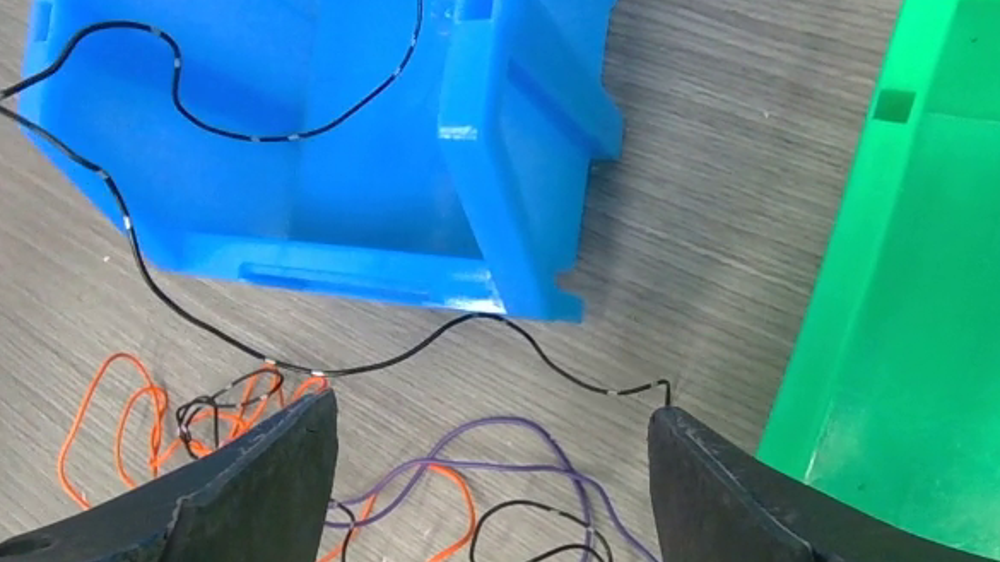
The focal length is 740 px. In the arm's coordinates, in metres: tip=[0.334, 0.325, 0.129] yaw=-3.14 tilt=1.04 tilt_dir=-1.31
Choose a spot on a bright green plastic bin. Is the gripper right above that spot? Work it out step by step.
Bright green plastic bin: pixel (999, 410)
Going straight down, the gripper lands at: (628, 415)
Error right in the picture ≈ 0.108 m
Error up in the picture ≈ 0.002 m
Picture right, in the arm's axes = (cos(yaw), sin(yaw)) = (cos(-3.14), sin(-3.14)) = (-1.000, -0.002)
Picture up, in the arm's axes = (-sin(yaw), cos(yaw)) = (0.002, -1.000)
Move = error right · picture right + error up · picture up = 0.108 · (-1.000, -0.002) + 0.002 · (0.002, -1.000) = (-0.108, -0.002) m
Goal = tip + move = (0.334, 0.325) + (-0.108, -0.002) = (0.226, 0.323) m
Distance to move = √((-0.108)² + (-0.002)²) = 0.108 m
Lined up (within 0.02 m)? 0.108 ≥ 0.02, so no
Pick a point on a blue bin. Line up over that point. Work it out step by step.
Blue bin: pixel (416, 209)
Going straight down, the gripper lands at: (628, 415)
Error right in the picture ≈ -0.080 m
Error up in the picture ≈ 0.078 m
Picture right, in the arm's axes = (cos(yaw), sin(yaw)) = (cos(-3.14), sin(-3.14)) = (-1.000, -0.002)
Picture up, in the arm's axes = (-sin(yaw), cos(yaw)) = (0.002, -1.000)
Move = error right · picture right + error up · picture up = -0.080 · (-1.000, -0.002) + 0.078 · (0.002, -1.000) = (0.080, -0.078) m
Goal = tip + move = (0.334, 0.325) + (0.080, -0.078) = (0.414, 0.247) m
Distance to move = √(0.080² + (-0.078)²) = 0.112 m
Lined up already (within 0.02 m)? 0.112 ≥ 0.02, so no
